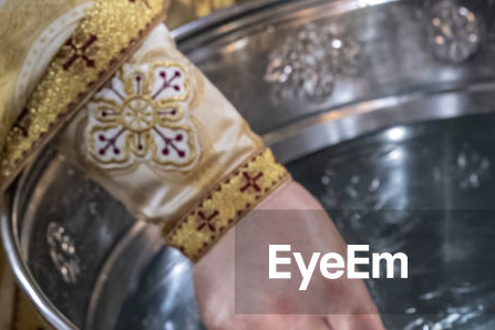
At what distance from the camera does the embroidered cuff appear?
Around 1.072 meters
